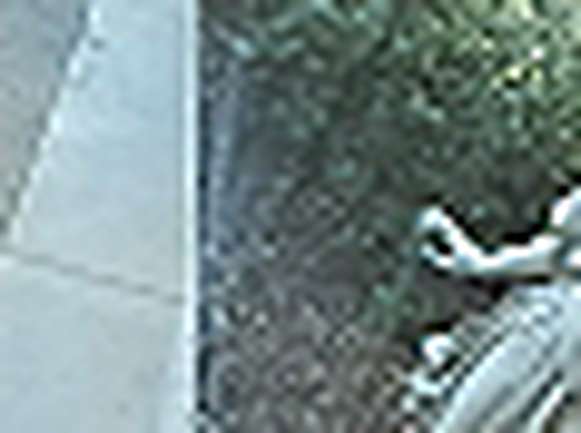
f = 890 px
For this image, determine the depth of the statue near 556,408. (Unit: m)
1.07
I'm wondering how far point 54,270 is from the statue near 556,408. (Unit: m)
1.20
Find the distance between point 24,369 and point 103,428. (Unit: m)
0.19
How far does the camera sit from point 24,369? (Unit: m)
1.73
